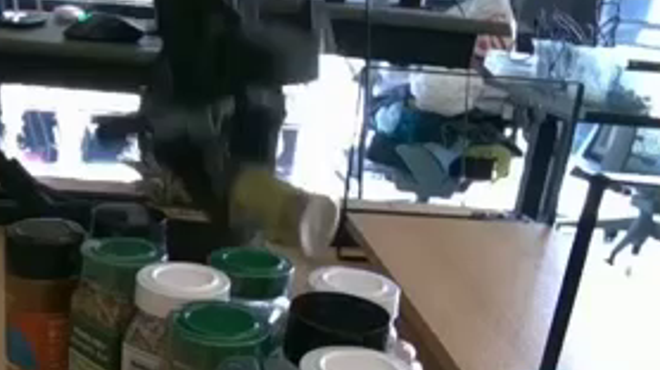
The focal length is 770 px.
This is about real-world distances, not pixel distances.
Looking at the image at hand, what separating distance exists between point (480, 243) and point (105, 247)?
0.375 metres

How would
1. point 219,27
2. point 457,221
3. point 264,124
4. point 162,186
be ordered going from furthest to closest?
point 457,221 → point 162,186 → point 264,124 → point 219,27

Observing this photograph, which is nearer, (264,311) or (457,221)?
(264,311)

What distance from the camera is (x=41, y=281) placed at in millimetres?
395

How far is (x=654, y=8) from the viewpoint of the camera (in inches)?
138.43

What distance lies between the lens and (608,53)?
8.247 ft

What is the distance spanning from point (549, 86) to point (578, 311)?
219.2 cm

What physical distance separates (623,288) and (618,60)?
1.990m

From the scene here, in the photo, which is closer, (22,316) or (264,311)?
(264,311)

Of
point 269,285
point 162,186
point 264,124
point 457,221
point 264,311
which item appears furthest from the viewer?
point 457,221

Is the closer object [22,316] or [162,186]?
[22,316]

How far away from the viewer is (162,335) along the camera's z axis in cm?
34.2

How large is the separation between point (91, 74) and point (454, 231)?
59.8cm

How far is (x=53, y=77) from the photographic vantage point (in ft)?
3.434

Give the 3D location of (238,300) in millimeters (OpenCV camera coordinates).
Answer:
(-45, 56, 368)

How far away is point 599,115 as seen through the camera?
2.471 m

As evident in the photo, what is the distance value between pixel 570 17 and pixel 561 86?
58.6cm

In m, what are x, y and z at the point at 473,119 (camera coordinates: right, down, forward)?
(0.521, -0.237, 3.078)

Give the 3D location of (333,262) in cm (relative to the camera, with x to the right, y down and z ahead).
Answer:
(0.1, 7.2, 71.8)

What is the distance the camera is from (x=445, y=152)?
3080mm

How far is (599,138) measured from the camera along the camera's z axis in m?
2.726

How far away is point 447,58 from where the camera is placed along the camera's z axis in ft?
3.839

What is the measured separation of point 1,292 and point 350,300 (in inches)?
12.97
